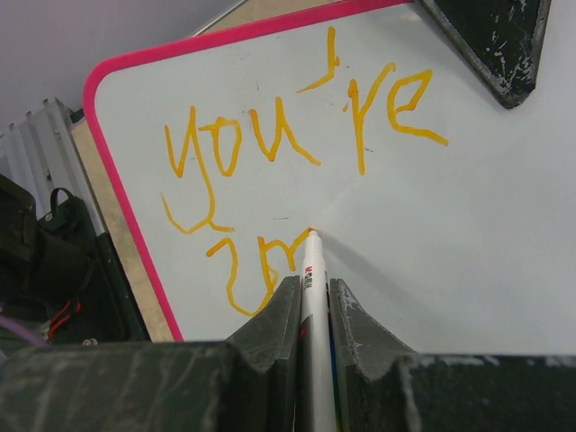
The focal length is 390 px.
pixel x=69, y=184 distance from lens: 500 millimeters
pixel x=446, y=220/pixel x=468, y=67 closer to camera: Pixel x=468, y=67
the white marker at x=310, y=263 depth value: 147 millimeters
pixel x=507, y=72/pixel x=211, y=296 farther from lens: Pixel x=211, y=296
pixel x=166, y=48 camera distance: 169 millimeters
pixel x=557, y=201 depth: 153 millimeters
